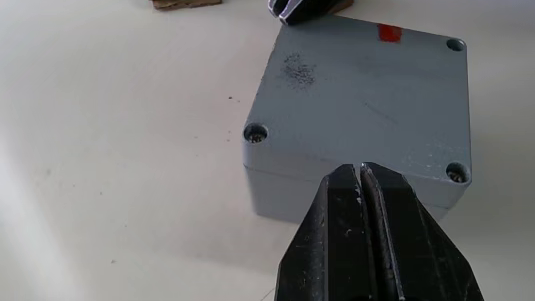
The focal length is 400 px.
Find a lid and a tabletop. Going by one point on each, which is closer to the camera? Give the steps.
Lid: pixel (365, 97), depth ≈ 14.2 cm
Tabletop: pixel (121, 167), depth ≈ 18.1 cm
Compare the depths: 14.2 < 18.1
Closer to the camera: lid
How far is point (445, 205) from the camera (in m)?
0.137
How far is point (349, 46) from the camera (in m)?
0.155
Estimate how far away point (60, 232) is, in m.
0.163
